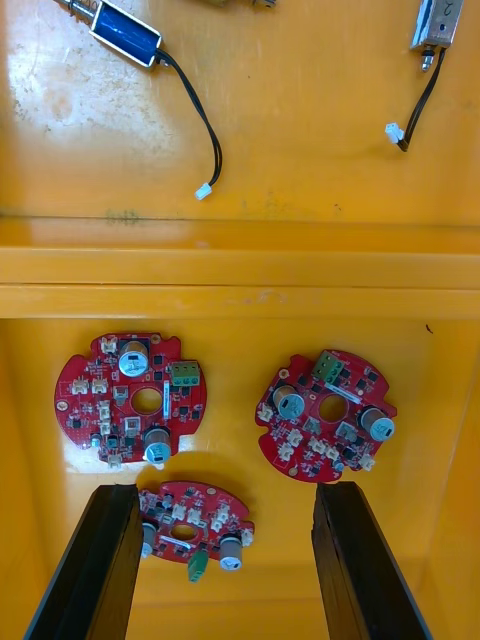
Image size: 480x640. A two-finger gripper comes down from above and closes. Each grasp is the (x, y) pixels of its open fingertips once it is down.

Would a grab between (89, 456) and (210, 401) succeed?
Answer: Yes

